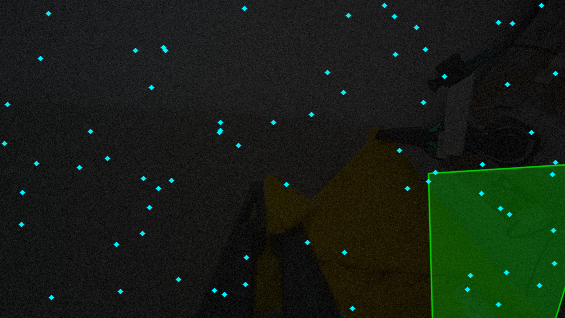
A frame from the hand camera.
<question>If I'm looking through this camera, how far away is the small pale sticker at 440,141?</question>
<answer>27.5 cm.</answer>
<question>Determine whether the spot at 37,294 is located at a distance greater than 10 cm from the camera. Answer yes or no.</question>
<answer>Yes.</answer>
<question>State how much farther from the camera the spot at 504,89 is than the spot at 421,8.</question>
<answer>21.0 cm.</answer>
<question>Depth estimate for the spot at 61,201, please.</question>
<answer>20.4 cm.</answer>
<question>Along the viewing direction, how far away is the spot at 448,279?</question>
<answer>27.2 cm.</answer>
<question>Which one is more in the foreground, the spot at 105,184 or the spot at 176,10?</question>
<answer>The spot at 105,184.</answer>
